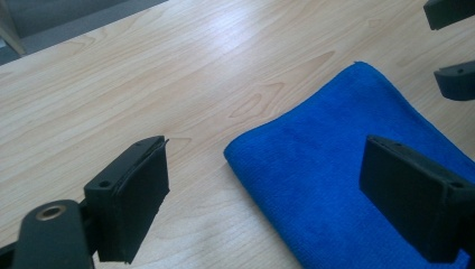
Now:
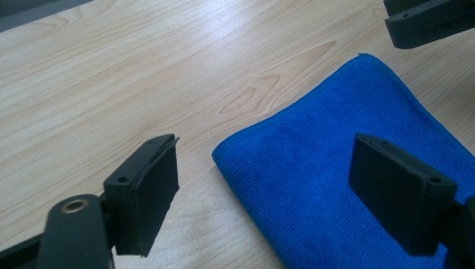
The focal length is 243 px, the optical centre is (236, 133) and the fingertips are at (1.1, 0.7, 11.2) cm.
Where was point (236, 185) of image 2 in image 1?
[245, 178]
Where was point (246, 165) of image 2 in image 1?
[254, 160]
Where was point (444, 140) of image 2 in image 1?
[434, 138]
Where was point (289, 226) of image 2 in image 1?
[292, 213]
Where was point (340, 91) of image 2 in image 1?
[337, 95]
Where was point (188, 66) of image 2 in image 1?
[201, 76]
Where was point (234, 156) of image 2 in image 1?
[243, 152]
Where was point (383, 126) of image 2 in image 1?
[378, 126]
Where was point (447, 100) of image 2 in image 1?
[439, 102]
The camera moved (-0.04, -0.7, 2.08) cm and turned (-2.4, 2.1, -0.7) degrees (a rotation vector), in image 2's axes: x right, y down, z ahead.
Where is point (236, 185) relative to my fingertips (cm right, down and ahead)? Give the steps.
In image 1: (245, 178)
Lens distortion: small
Corrected for the turn = (245, 178) rotated by (2.4, -2.1, 0.7) degrees = (236, 168)
Disparity in y = 168 − 185 = -17 px
Pixels from centre = 168 − 133 = 35 px
Depth = (focal length × move down − pixels from centre × move ahead) / disparity = (243 × (-0.7) − 35 × 2.08) / (-17) = (-170.1 − 72.8) / (-17) = -242.9 / (-17) = 14.3 cm
Right of the camera = (x − centre x) × depth / focal length = (236 − 236) × 14.3 / 243 = 0.0 cm
Down from the camera = (y − centre y) × depth / focal length = (185 − 133) × 14.3 / 243 = 3.1 cm
Offset = (right, down, depth) − fingertips = (0.0, 3.1, 14.3) − (1.1, 0.7, 11.2) = (-1.1, 2.4, 3.1) cm
Between the fingers? no
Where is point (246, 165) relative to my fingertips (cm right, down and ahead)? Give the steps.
In image 1: (254, 160)
Lens distortion: small
Corrected for the turn = (254, 160) rotated by (2.4, -2.1, 0.7) degrees = (245, 150)
Disparity in y = 150 − 165 = -15 px
Pixels from centre = 150 − 133 = 17 px
Depth = (focal length × move down − pixels from centre × move ahead) / disparity = (243 × (-0.7) − 17 × 2.08) / (-15) = (-170.1 − 35.36) / (-15) = -205.46 / (-15) = 13.7 cm
Right of the camera = (x − centre x) × depth / focal length = (246 − 236) × 13.7 / 243 = 0.6 cm
Down from the camera = (y − centre y) × depth / focal length = (165 − 133) × 13.7 / 243 = 1.8 cm
Offset = (right, down, depth) − fingertips = (0.6, 1.8, 13.7) − (1.1, 0.7, 11.2) = (-0.5, 1.1, 2.5) cm
Between the fingers? no
